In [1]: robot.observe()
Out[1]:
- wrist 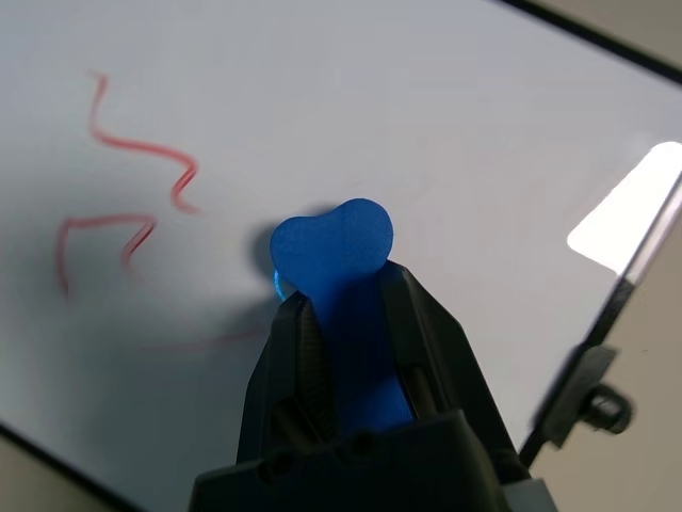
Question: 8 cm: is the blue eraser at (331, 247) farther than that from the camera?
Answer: Yes

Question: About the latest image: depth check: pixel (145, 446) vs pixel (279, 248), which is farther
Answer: Pixel (145, 446)

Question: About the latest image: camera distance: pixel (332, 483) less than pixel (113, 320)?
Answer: Yes

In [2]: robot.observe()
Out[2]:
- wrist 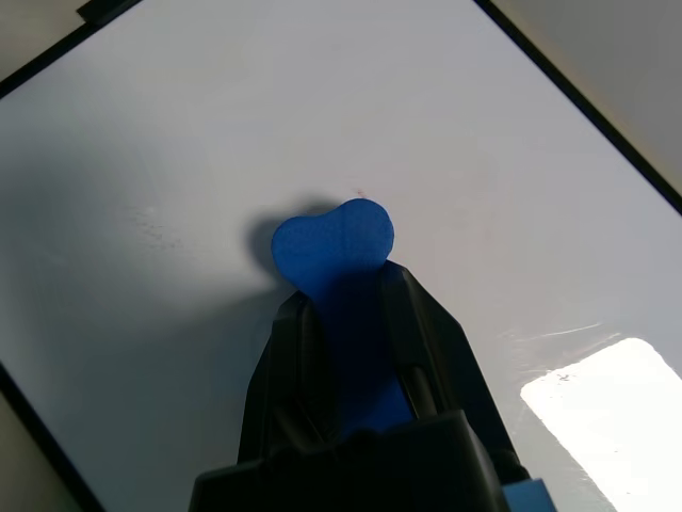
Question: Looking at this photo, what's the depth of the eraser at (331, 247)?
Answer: About 12.9 cm

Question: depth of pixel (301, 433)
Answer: About 9.1 cm

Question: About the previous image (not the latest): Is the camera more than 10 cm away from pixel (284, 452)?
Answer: No

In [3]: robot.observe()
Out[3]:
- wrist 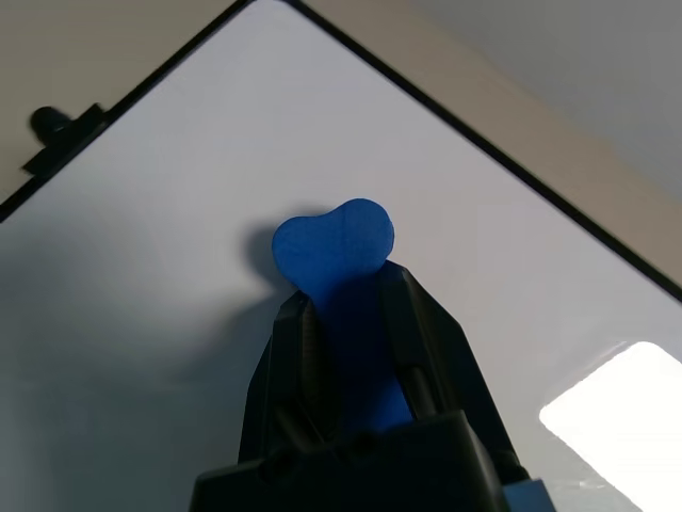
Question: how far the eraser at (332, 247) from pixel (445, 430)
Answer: About 7.6 cm

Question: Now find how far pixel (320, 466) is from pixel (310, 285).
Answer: About 7.0 cm

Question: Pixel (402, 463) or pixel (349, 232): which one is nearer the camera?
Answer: Pixel (402, 463)

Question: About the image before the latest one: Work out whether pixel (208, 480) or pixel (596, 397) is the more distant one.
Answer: Pixel (596, 397)

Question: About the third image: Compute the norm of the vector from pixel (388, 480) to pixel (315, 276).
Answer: About 7.6 cm

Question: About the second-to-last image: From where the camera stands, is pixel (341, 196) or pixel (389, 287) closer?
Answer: Pixel (389, 287)

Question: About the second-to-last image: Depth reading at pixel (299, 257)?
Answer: About 13.0 cm

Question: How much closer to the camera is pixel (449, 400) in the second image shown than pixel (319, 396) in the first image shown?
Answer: 2.3 cm

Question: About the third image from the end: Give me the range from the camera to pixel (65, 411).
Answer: About 17.1 cm

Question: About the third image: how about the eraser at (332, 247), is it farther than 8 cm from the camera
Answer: Yes

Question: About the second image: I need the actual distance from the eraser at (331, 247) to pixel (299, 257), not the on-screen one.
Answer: About 1.1 cm

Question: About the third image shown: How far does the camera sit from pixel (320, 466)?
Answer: About 6.3 cm

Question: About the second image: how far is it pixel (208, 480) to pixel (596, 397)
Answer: About 15.5 cm

